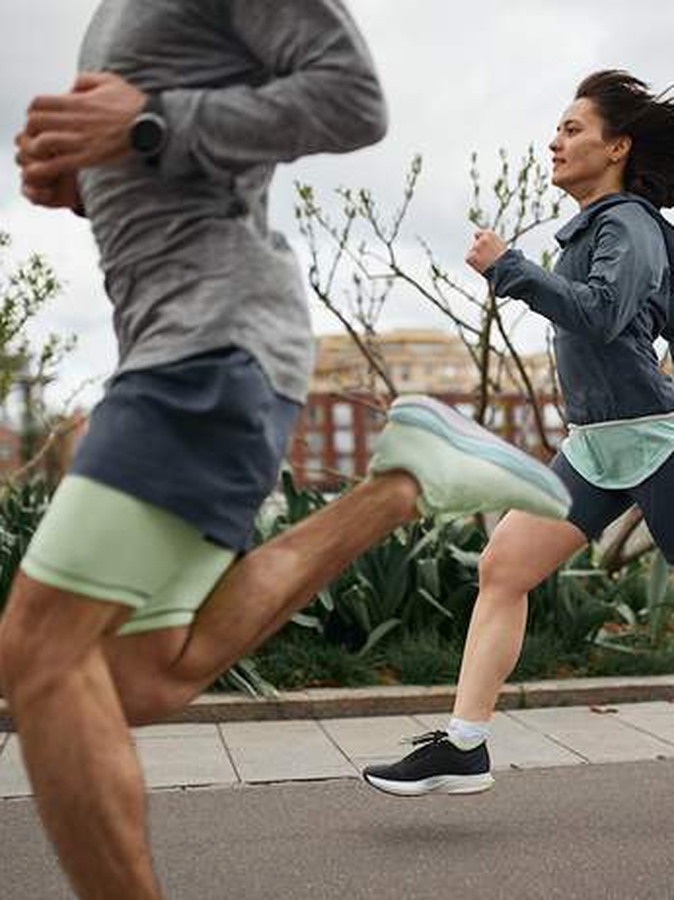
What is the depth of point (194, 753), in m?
4.332
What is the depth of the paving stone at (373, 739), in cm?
477.0
